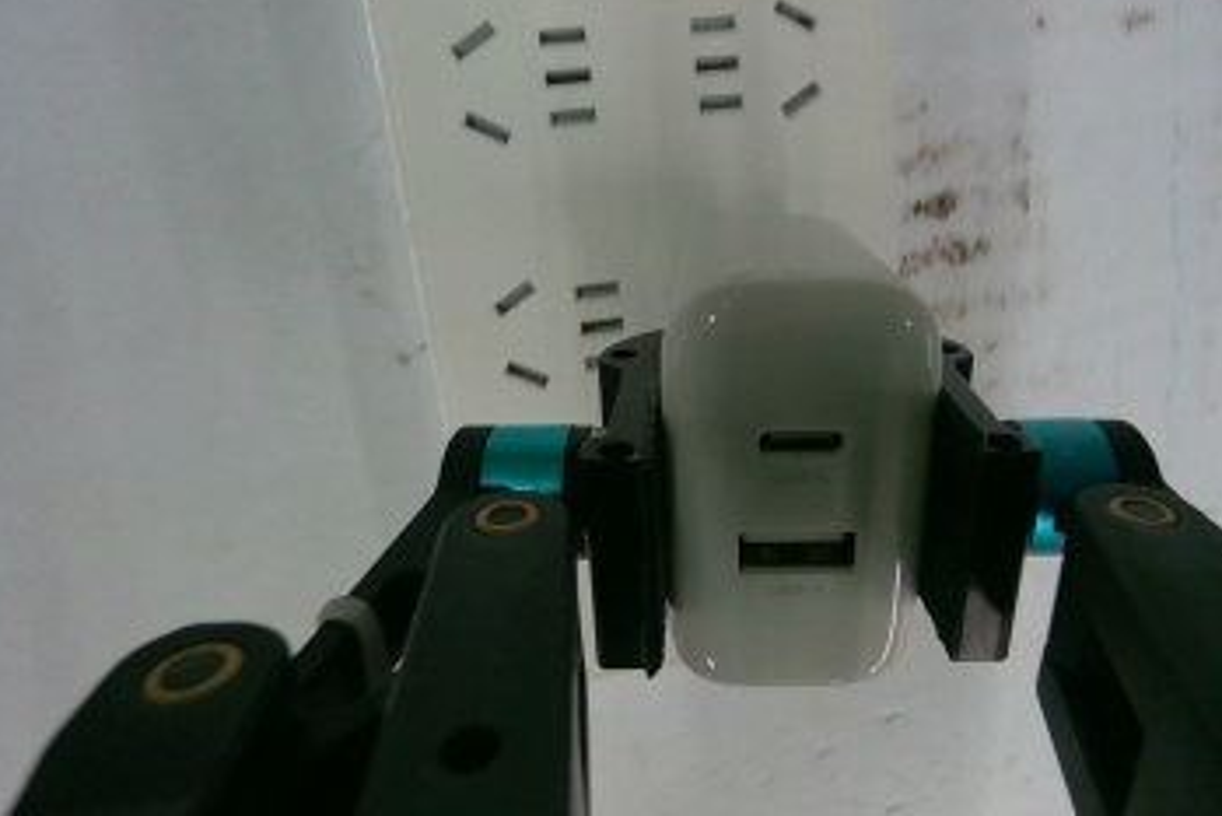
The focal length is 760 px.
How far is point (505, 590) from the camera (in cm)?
6.4
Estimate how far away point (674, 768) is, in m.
0.191
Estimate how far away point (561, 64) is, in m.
0.125
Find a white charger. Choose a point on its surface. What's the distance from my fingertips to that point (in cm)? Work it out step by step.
Where the fingertips would meet: at (762, 439), depth ≈ 11.2 cm
White charger: at (803, 334), depth ≈ 8.4 cm
Forward = object depth - fingertip depth = 8.4 - 11.2 = -2.8 cm
Right of the fingertips ≈ 0.2 cm
Down from the fingertips ≈ -1.3 cm
Distance = √(forward² + right² + down²) = √((-2.8)² + 0.2² + (-1.3)²) = 3.1 cm
